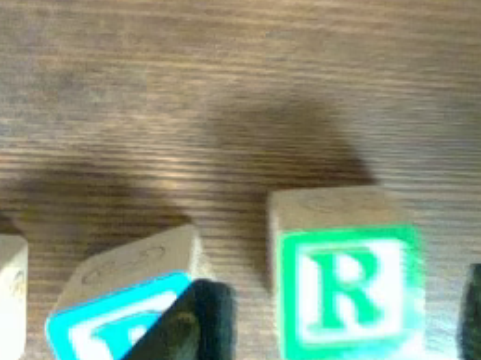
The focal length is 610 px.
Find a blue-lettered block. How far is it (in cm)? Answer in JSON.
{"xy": [132, 281], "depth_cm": 12.5}
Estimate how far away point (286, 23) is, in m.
0.150
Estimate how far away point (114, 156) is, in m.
0.147
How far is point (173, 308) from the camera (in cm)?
8.4
